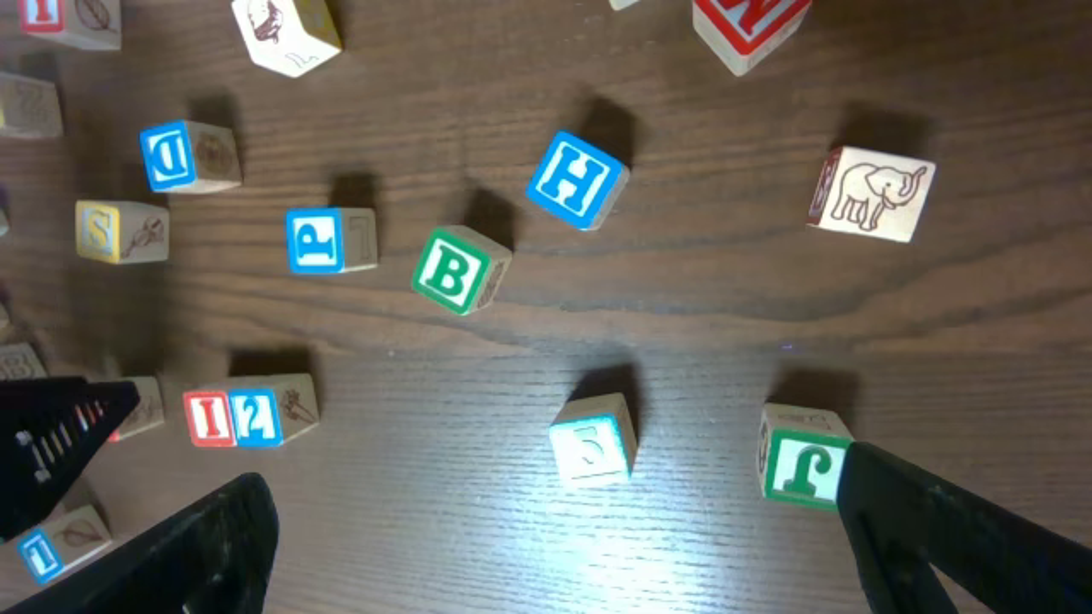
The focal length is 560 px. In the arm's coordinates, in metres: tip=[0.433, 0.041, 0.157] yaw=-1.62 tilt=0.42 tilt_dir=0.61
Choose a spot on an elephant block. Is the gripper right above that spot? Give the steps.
Elephant block: at (874, 185)
Spot straight below the gripper: (637, 347)
Gap right in the picture ≈ 0.085 m
Gap up in the picture ≈ 0.067 m
Picture right, in the arm's axes = (cos(yaw), sin(yaw)) = (cos(-1.62), sin(-1.62)) = (-0.049, -0.999)
Picture up, in the arm's axes = (-sin(yaw), cos(yaw)) = (0.999, -0.049)
Move = gap right · picture right + gap up · picture up = 0.085 · (-0.049, -0.999) + 0.067 · (0.999, -0.049) = (0.063, -0.088) m
New position = tip + move = (0.433, 0.041) + (0.063, -0.088) = (0.496, -0.047) m
Distance to move = √(0.063² + (-0.088)²) = 0.108 m
Lined up (within 0.02 m)? 0.108 ≥ 0.02, so no
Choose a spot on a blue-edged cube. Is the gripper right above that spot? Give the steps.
Blue-edged cube: at (331, 232)
Spot straight below the gripper: (637, 347)
Gap right in the picture ≈ -0.136 m
Gap up in the picture ≈ 0.050 m
Picture right, in the arm's axes = (cos(yaw), sin(yaw)) = (cos(-1.62), sin(-1.62)) = (-0.049, -0.999)
Picture up, in the arm's axes = (-sin(yaw), cos(yaw)) = (0.999, -0.049)
Move = gap right · picture right + gap up · picture up = -0.136 · (-0.049, -0.999) + 0.050 · (0.999, -0.049) = (0.057, 0.133) m
New position = tip + move = (0.433, 0.041) + (0.057, 0.133) = (0.490, 0.174) m
Distance to move = √(0.057² + 0.133²) = 0.145 m
Lined up (within 0.02 m)? 0.145 ≥ 0.02, so no
